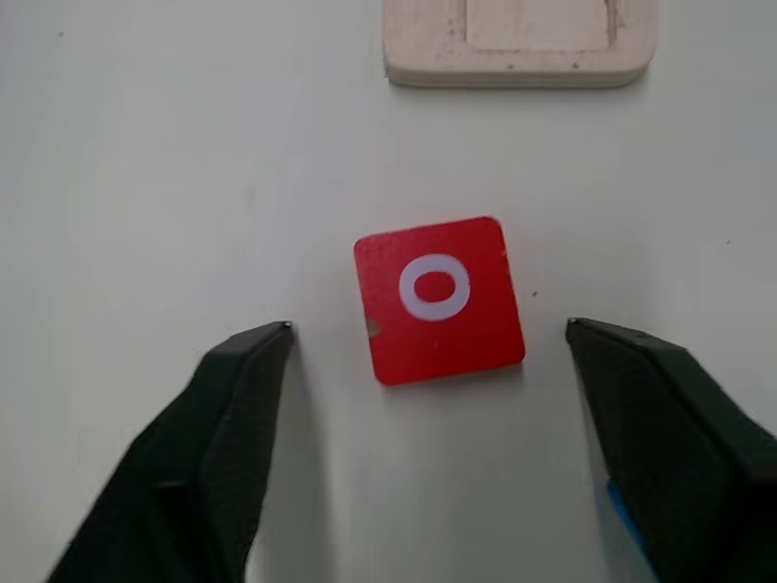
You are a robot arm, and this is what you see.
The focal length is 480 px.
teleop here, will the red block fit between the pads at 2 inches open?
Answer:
Yes
